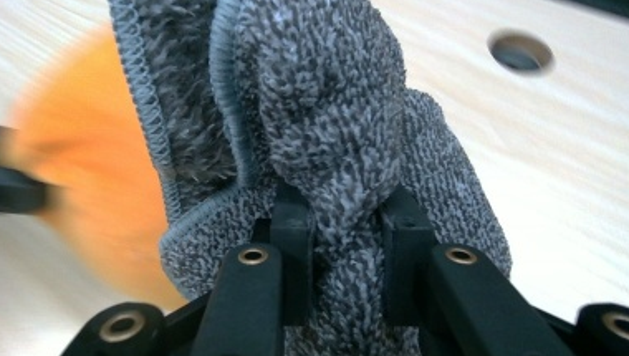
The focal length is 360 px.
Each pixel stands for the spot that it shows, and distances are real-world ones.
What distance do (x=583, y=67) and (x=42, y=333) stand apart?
0.42 m

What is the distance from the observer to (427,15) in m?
0.33

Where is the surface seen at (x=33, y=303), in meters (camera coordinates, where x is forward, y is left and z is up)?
(0.196, 0.157, -0.070)

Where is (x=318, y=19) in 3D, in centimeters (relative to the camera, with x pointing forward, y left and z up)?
(6.9, -0.1, 3.1)

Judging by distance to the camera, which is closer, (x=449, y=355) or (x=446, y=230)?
(x=449, y=355)

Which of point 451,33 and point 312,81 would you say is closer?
point 312,81

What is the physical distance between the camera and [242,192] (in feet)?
0.29

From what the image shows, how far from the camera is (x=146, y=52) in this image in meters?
0.07

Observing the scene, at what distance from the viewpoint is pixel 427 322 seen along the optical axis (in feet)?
0.23

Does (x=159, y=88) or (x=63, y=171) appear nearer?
(x=159, y=88)

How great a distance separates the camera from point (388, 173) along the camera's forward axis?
0.08m

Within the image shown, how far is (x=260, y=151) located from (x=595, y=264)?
22.5 cm

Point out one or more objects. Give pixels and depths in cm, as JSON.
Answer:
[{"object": "plush", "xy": [76, 168], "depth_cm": 14.1}, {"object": "grey cloth", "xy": [318, 125], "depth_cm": 7.5}]

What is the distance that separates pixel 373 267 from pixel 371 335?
1.4 cm

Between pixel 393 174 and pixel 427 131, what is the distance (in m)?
0.03

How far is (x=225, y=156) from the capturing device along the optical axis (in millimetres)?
89

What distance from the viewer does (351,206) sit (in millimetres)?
78

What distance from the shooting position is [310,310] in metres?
0.08
